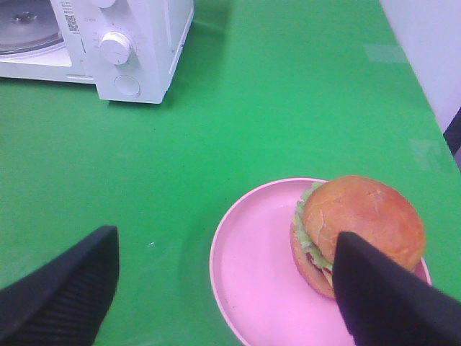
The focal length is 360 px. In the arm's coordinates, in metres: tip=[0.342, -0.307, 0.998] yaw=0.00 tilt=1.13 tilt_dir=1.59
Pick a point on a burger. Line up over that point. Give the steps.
Burger: pixel (361, 205)
Where the gripper would land: below the image
Offset right in the image ≈ 0.108 m
Offset up in the image ≈ 0.118 m
Image right, in the arm's axes = (cos(yaw), sin(yaw)) = (cos(0.00), sin(0.00)) = (1.000, 0.000)
Image up, in the arm's axes = (-sin(yaw), cos(yaw)) = (0.000, 1.000)
Move = offset right × image right + offset up × image up = 0.108 × (1.000, 0.000) + 0.118 × (0.000, 1.000) = (0.108, 0.118) m
New position = tip + move = (0.342, -0.307) + (0.108, 0.118) = (0.450, -0.189) m
Distance to move = √(0.108² + 0.118²) = 0.160 m
Lined up to begin with (within 0.02 m)? 0.160 ≥ 0.02, so no
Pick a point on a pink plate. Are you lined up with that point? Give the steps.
Pink plate: pixel (269, 306)
Where the gripper would land: below the image
Offset right in the image ≈ 0.037 m
Offset up in the image ≈ 0.079 m
Image right, in the arm's axes = (cos(yaw), sin(yaw)) = (cos(0.00), sin(0.00)) = (1.000, 0.000)
Image up, in the arm's axes = (-sin(yaw), cos(yaw)) = (0.000, 1.000)
Move = offset right × image right + offset up × image up = 0.037 × (1.000, 0.000) + 0.079 × (0.000, 1.000) = (0.037, 0.079) m
New position = tip + move = (0.342, -0.307) + (0.037, 0.079) = (0.379, -0.228) m
Distance to move = √(0.037² + 0.079²) = 0.087 m
Lined up (within 0.02 m)? 0.087 ≥ 0.02, so no
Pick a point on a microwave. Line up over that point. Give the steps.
Microwave: pixel (120, 46)
Where the gripper would land: below the image
Offset right in the image ≈ -0.129 m
Offset up in the image ≈ 0.342 m
Image right, in the arm's axes = (cos(yaw), sin(yaw)) = (cos(0.00), sin(0.00)) = (1.000, 0.000)
Image up, in the arm's axes = (-sin(yaw), cos(yaw)) = (0.000, 1.000)
Move = offset right × image right + offset up × image up = -0.129 × (1.000, 0.000) + 0.342 × (0.000, 1.000) = (-0.129, 0.342) m
New position = tip + move = (0.342, -0.307) + (-0.129, 0.342) = (0.213, 0.035) m
Distance to move = √((-0.129)² + 0.342²) = 0.366 m
Lined up to begin with (within 0.02 m)? 0.366 ≥ 0.02, so no
